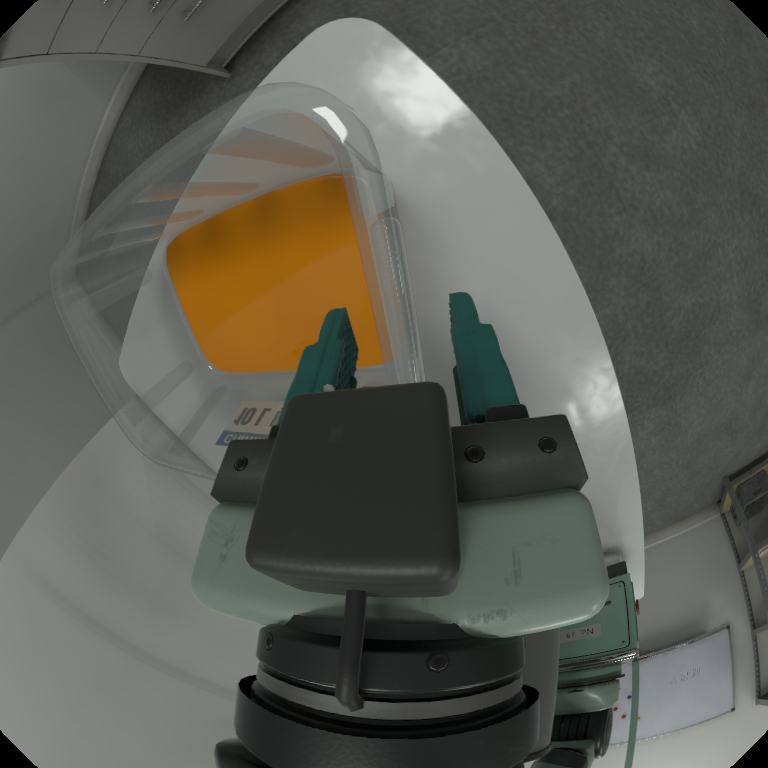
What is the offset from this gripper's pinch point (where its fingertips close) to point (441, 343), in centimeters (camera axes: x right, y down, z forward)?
(4.6, -0.8, 13.7)

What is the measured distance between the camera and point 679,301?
29.56 inches

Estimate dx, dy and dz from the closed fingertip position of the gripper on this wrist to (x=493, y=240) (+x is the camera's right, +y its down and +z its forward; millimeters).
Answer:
(80, -85, 69)

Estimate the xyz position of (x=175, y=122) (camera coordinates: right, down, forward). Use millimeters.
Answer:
(-858, -1077, 748)

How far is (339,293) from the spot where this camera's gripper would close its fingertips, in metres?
0.142

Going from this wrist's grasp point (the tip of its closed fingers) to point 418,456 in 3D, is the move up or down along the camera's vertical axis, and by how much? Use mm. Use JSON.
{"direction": "down", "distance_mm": 42}

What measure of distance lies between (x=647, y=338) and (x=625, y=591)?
95.5 centimetres

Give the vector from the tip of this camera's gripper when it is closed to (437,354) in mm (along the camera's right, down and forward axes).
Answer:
(44, 2, 145)

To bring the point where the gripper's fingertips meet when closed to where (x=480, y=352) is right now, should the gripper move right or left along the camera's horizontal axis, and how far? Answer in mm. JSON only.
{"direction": "right", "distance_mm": 25}

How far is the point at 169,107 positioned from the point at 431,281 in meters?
1.485

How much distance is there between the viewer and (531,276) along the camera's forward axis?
23.2 centimetres

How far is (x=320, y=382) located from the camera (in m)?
0.112

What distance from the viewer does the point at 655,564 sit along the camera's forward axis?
136.1 cm

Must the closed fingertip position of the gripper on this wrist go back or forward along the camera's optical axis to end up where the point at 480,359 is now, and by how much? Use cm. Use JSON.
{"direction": "back", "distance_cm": 5.2}

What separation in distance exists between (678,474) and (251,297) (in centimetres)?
215.1

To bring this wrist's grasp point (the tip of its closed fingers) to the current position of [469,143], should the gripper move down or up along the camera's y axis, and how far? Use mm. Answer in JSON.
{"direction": "up", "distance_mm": 152}

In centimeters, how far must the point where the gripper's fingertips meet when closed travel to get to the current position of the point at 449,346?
14.7

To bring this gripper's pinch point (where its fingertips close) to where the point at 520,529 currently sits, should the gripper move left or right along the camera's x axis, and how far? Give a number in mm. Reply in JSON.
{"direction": "right", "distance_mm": 18}

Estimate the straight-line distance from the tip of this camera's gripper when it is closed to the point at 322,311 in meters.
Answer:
0.159

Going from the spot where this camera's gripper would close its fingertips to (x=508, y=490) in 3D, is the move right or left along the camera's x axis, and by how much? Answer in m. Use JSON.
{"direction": "right", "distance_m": 0.018}
